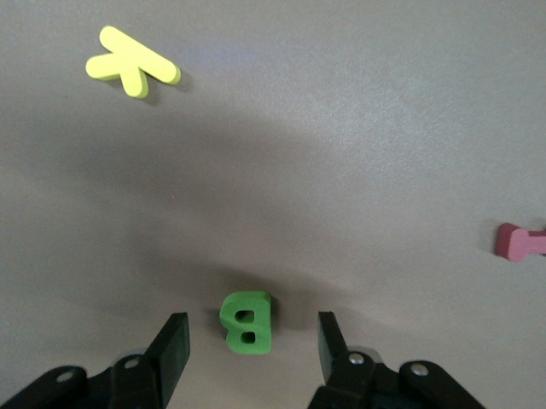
Distance of the spot at pixel [489, 227] from the lens, in millimeters? Use a full sentence. Seen from the camera, the spot at pixel [489, 227] lies at a depth of 158mm.
Estimate depth: the spot at pixel [97, 312]. In millimeters, please. Use a full sentence. The distance from the camera to the spot at pixel [97, 312] is 166mm.
What distance separates the spot at pixel [409, 48] from the camera, in millimeters? Use a full sentence. From the viewpoint of this photo, the spot at pixel [409, 48] is 141mm away.
Determine whether the spot at pixel [129, 276] is located at a distance greater than 80mm from the camera. (yes/no) yes
What's the camera depth reading for the spot at pixel [42, 380], in millimeters? Use a full sentence. The camera is separated from the spot at pixel [42, 380] by 102mm.
From this vantage point, how far off is the spot at pixel [448, 60], in millimeters? Use a full sentence. The spot at pixel [448, 60] sits 142mm from the camera.
